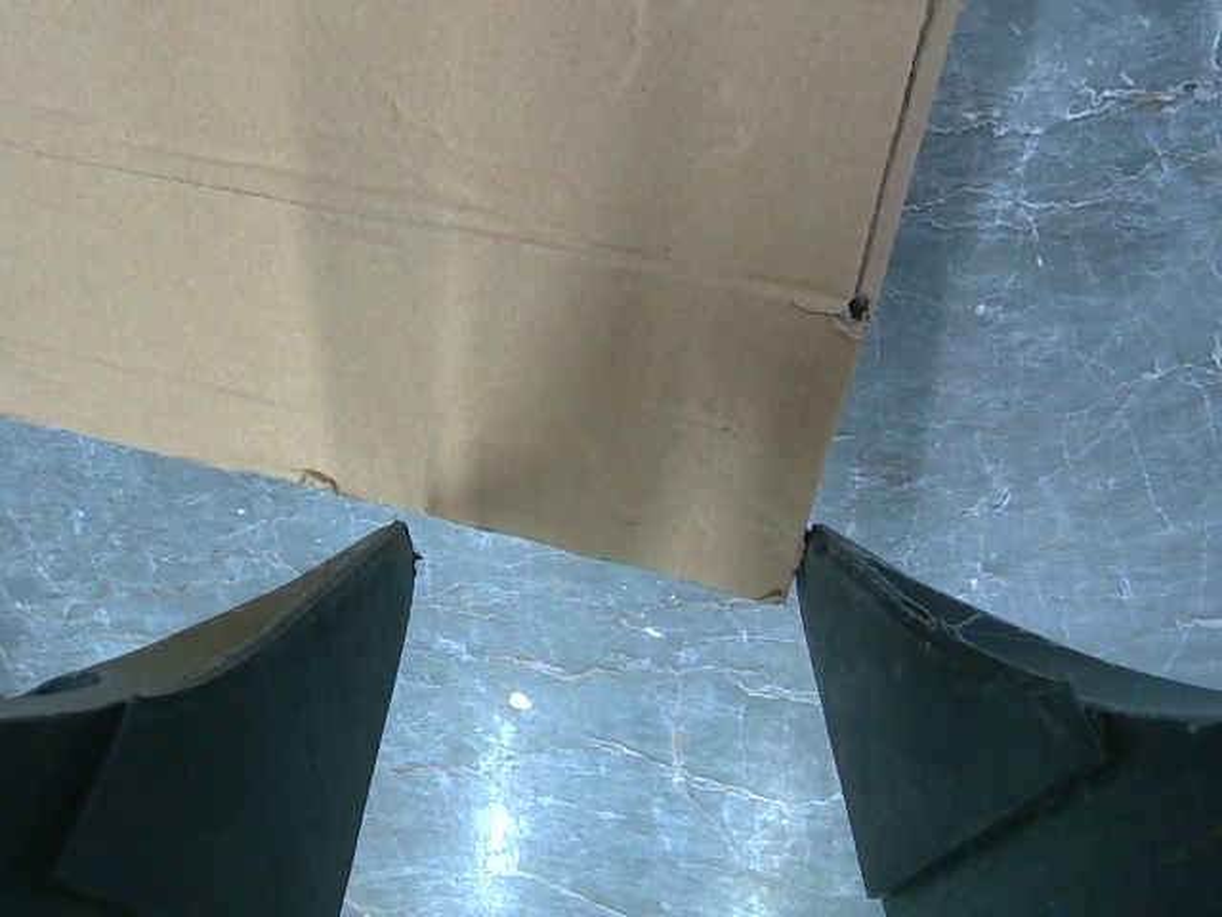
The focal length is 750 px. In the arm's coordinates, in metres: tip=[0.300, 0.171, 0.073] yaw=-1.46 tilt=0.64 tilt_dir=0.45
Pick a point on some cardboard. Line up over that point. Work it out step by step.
Cardboard: pixel (506, 266)
Where the gripper would land: (601, 545)
Offset right in the image ~ -0.015 m
Offset up in the image ~ 0.054 m
Image right, in the arm's axes = (cos(yaw), sin(yaw)) = (cos(-1.46), sin(-1.46)) = (0.111, -0.994)
Image up, in the arm's axes = (-sin(yaw), cos(yaw)) = (0.994, 0.111)
Move = offset right * image right + offset up * image up = -0.015 * (0.111, -0.994) + 0.054 * (0.994, 0.111) = (0.052, 0.021) m
New position = tip + move = (0.300, 0.171) + (0.052, 0.021) = (0.352, 0.192) m
Distance to move = sqrt(0.052**2 + 0.021**2) = 0.056 m
Lined up to begin with (within 0.02 m)? 0.056 >= 0.02, so no
